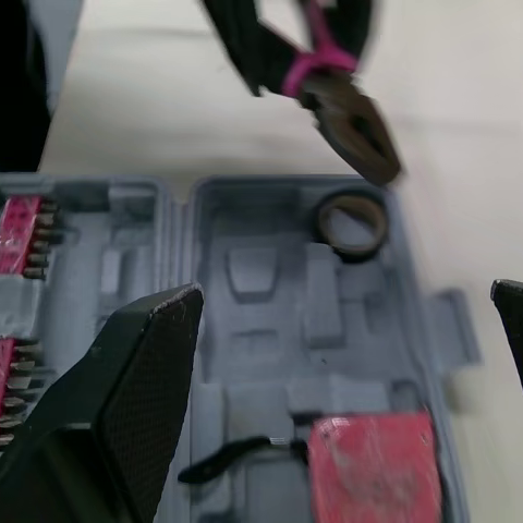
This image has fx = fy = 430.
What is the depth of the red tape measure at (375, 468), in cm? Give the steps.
Physical size ≈ 5.7 cm
Edge pixels: (309, 473), (437, 465)
Size in the image = √((437 − 309)² + (473 − 465)²) = 128 px
Distance from the camera = focal length × physical size / size in the image = 430 × 5.7 / 128 = 19.1 cm
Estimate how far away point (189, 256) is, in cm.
22.2
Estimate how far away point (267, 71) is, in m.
0.170
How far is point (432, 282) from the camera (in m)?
0.246
